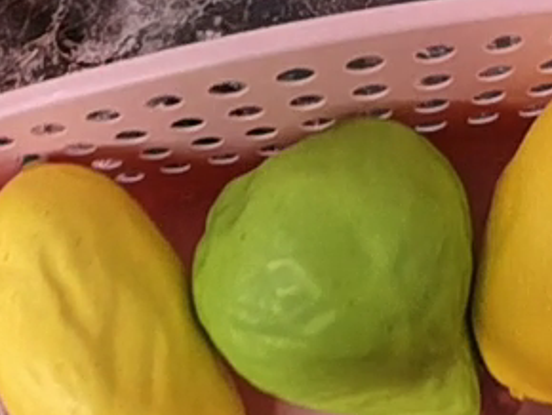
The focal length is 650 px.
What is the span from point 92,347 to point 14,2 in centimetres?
16.7

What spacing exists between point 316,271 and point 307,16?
0.11m

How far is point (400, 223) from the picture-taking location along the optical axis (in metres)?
0.13

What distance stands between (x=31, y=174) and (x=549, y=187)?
120 mm

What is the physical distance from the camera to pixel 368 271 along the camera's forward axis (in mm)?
127

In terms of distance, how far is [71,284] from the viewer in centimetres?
13.7

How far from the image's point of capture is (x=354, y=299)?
127mm

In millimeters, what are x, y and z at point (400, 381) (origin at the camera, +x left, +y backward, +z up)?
(-27, -139, -39)

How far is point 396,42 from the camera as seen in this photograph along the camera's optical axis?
0.12 meters

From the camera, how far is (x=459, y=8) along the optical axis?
0.12 metres

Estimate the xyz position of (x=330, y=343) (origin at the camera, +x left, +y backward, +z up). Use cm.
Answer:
(-1.1, -13.0, -2.8)

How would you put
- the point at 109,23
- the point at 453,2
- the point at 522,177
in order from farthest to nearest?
the point at 109,23 > the point at 522,177 > the point at 453,2

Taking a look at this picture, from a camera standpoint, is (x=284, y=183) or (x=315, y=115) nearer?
(x=284, y=183)

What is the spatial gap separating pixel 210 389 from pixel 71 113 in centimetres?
7.2

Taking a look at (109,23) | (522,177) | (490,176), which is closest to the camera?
(522,177)

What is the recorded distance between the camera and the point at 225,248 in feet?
0.46

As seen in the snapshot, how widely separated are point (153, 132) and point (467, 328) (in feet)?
0.30

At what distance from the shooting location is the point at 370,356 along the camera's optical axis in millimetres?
131

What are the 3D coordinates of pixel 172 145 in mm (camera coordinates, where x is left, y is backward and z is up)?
(27, -168, 16)

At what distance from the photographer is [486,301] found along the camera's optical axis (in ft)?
0.47

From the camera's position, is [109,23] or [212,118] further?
[109,23]

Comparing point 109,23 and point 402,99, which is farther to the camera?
point 109,23
